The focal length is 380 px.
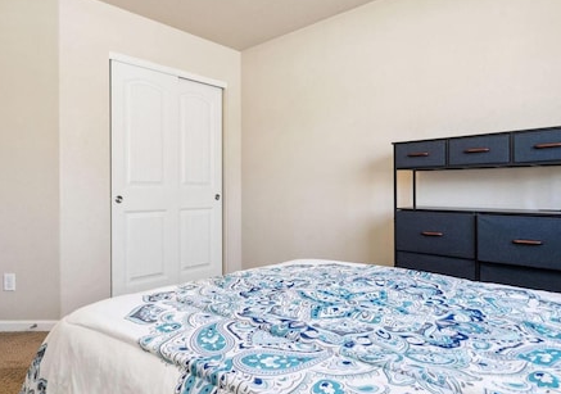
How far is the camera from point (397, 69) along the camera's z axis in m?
2.90

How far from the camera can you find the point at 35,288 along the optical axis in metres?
2.77

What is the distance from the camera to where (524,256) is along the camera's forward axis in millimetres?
1962

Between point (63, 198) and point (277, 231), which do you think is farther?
point (277, 231)

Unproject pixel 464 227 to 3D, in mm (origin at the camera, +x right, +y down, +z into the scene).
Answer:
(1048, 177, 2195)

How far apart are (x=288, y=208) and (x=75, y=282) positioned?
1.90m

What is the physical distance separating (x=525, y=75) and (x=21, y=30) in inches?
136

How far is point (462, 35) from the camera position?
2.59m

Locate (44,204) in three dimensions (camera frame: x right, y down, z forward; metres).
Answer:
(-1.75, 0.06, 2.77)

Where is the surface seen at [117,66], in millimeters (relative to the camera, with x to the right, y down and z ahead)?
(-1341, -1075, 3107)

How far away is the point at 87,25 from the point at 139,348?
291 centimetres

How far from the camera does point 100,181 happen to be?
9.88 feet

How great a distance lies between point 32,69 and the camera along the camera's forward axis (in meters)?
2.76

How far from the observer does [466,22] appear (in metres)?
2.57

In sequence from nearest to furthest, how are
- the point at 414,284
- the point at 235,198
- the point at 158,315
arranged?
the point at 158,315 → the point at 414,284 → the point at 235,198

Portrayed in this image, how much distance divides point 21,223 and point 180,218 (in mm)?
1268

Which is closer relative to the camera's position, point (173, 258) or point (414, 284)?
point (414, 284)

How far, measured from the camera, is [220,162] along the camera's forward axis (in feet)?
13.0

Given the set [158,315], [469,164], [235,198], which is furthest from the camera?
[235,198]

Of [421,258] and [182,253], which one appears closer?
[421,258]

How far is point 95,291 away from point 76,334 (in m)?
2.20

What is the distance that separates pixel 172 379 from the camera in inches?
29.9

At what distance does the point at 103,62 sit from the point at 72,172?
36.3 inches
